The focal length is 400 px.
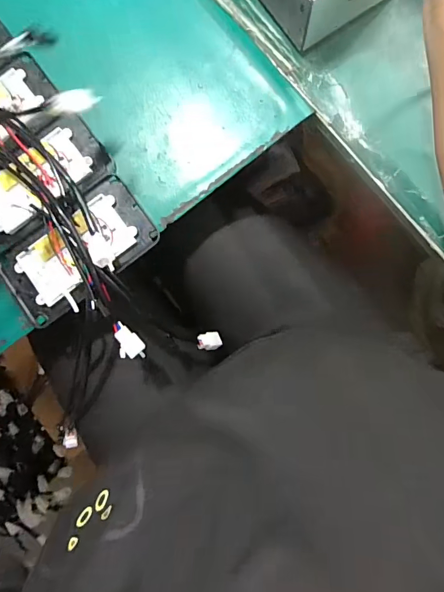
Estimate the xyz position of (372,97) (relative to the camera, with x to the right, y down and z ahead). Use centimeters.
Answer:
(15.4, -20.5, 38.4)

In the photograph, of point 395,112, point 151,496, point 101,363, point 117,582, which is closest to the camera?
point 117,582

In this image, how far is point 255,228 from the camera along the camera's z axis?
0.481 metres

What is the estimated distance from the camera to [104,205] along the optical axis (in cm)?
39.7

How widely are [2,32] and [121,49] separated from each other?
0.454 ft

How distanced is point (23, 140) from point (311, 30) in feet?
1.051

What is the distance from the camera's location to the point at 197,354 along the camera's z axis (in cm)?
52.7

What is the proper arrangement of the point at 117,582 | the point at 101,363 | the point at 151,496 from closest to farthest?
the point at 117,582, the point at 151,496, the point at 101,363

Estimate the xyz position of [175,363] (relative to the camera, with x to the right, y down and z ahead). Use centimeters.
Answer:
(-5.7, 7.7, 51.5)

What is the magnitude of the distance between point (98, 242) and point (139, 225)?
44 mm

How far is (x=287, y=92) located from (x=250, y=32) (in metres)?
0.080

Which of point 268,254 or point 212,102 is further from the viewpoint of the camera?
point 268,254

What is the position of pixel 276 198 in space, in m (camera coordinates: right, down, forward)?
(0.141, -0.263, 1.025)

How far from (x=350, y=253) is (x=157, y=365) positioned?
700 mm

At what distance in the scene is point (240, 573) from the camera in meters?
0.208

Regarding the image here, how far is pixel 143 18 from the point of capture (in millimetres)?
400

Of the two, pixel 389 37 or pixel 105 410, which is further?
pixel 105 410

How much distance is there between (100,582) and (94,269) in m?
0.235

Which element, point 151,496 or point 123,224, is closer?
point 151,496

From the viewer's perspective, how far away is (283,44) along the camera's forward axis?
38.9 cm

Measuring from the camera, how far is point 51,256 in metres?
0.402

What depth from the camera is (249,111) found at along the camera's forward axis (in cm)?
39.1

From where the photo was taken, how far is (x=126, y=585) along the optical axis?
10.21 inches
